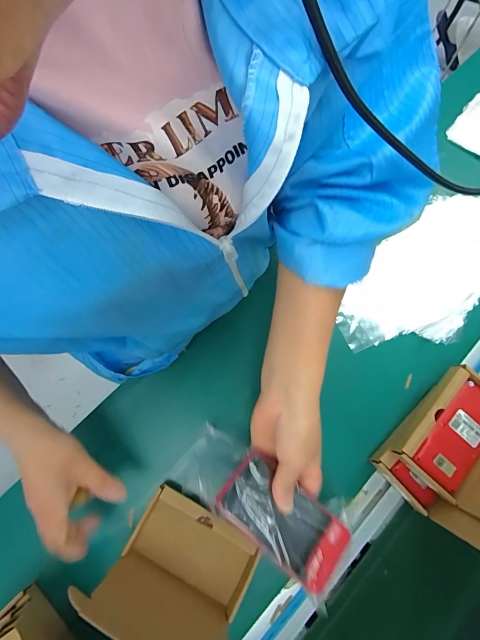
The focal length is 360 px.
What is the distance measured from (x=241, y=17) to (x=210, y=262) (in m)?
0.14

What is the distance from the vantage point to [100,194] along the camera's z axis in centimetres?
16.7

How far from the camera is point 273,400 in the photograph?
319 millimetres

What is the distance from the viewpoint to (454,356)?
485mm

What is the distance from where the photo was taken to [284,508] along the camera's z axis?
326mm

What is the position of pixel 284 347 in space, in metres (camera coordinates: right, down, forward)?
(0.040, 0.025, 0.322)

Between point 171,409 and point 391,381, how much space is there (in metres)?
0.29

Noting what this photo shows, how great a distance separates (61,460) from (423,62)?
0.43 m

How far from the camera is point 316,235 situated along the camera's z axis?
0.921 feet

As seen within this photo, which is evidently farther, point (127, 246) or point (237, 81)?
point (127, 246)

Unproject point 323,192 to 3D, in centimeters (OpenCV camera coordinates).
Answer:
(6.6, -10.1, 28.4)

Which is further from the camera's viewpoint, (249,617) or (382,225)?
(249,617)

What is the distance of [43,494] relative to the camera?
31.9 centimetres

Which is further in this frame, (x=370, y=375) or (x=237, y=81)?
(x=370, y=375)

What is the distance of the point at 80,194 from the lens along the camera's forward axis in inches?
6.36

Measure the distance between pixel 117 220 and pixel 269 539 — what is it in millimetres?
292

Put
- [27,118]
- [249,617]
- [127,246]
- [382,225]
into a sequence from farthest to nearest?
[249,617] → [382,225] → [127,246] → [27,118]

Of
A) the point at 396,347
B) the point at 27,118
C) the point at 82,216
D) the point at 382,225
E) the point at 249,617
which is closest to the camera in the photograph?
the point at 27,118

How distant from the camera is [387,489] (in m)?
0.44

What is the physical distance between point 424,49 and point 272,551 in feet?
1.33

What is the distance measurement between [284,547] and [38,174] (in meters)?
0.33

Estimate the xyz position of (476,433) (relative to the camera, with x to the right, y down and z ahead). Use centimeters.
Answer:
(27.0, 13.0, 41.0)

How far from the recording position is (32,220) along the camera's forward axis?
0.18 meters
